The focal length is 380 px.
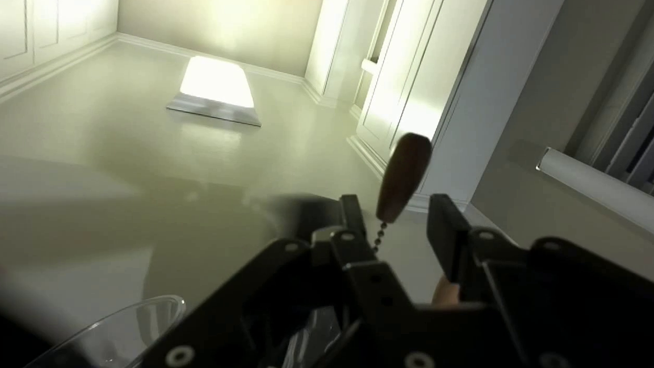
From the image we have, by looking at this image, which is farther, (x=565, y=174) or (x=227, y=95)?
(x=227, y=95)

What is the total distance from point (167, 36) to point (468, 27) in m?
3.35

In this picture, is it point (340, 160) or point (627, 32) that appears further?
point (340, 160)

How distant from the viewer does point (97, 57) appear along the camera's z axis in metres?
3.14

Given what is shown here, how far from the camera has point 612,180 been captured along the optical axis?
142.4 centimetres

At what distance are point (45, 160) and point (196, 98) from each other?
1210mm

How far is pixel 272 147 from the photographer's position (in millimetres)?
2355

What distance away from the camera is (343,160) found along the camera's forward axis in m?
2.48

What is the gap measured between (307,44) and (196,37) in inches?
46.98

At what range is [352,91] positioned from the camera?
13.013 feet

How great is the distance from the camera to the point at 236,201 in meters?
1.66

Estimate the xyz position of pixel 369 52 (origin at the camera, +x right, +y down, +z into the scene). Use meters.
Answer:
(0.418, -1.291, 3.774)

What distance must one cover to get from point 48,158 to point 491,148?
6.749ft

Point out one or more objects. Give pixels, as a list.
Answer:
- thin beaded pull chain (380,234)

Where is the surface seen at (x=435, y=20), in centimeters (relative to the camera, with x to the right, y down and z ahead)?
(58.1, -87.8, 206.0)

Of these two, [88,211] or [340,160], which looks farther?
[340,160]

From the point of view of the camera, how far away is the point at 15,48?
83.02 inches

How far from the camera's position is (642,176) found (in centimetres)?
137.2
